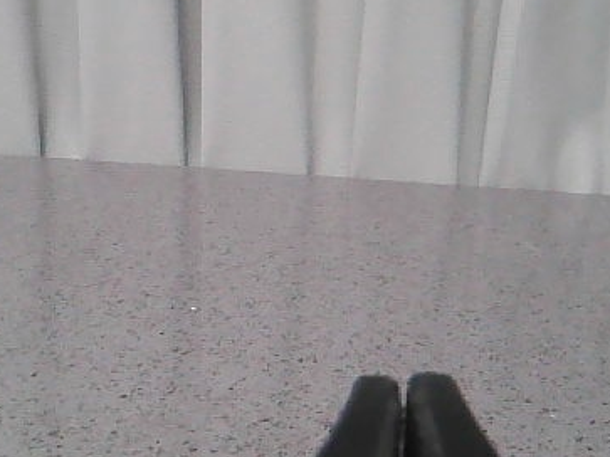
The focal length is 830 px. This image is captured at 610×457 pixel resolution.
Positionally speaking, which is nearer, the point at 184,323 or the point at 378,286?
the point at 184,323

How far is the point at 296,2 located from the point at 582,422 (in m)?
0.48

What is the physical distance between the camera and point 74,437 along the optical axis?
13.93 inches

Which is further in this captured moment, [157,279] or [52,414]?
[157,279]

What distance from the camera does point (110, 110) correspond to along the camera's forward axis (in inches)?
30.35

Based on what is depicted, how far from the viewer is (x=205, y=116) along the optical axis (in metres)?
0.77

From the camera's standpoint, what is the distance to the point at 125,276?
0.52m

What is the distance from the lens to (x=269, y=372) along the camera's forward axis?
413mm

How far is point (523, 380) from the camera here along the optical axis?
1.351 feet

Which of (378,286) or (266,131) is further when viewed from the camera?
(266,131)

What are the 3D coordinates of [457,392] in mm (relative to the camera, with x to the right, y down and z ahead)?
(20, 22, 109)

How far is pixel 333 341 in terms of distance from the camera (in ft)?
1.46

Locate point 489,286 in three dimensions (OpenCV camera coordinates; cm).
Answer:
(11.9, 3.7, 53.1)

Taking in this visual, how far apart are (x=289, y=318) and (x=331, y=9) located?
369 millimetres

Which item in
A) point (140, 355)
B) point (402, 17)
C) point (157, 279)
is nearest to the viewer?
point (140, 355)

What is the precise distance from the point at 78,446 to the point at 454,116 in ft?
1.65

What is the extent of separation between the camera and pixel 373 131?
758 millimetres

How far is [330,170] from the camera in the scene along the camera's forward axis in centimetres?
77.9

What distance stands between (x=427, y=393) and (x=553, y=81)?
680mm

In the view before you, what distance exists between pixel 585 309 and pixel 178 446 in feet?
0.89

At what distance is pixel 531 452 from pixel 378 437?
0.28 metres

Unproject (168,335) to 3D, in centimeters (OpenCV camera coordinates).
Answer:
(-7.1, 5.6, 44.6)

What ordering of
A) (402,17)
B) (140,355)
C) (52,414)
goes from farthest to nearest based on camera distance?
1. (402,17)
2. (140,355)
3. (52,414)
